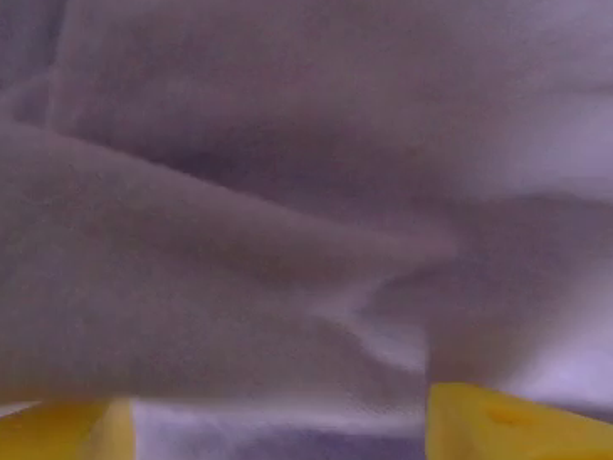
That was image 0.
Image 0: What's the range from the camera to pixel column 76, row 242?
Approximately 8.4 centimeters.
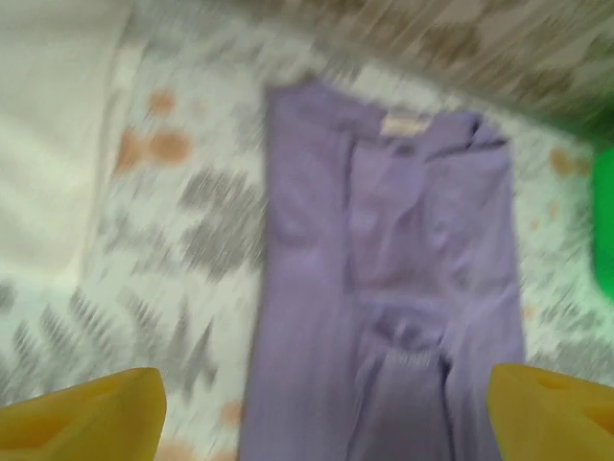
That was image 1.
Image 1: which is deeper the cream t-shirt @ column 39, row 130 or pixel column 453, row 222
Farther: pixel column 453, row 222
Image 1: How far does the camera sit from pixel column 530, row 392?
It's about 7.4 centimeters away.
